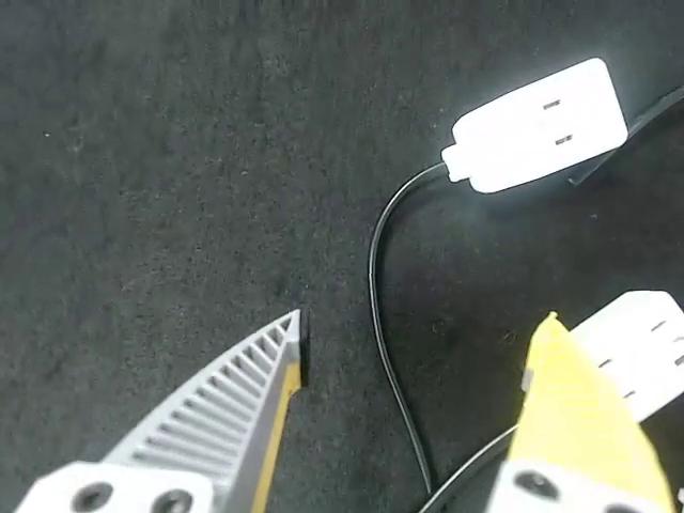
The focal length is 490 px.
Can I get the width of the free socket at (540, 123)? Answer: 0.029m.
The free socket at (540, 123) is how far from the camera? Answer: 0.157m.
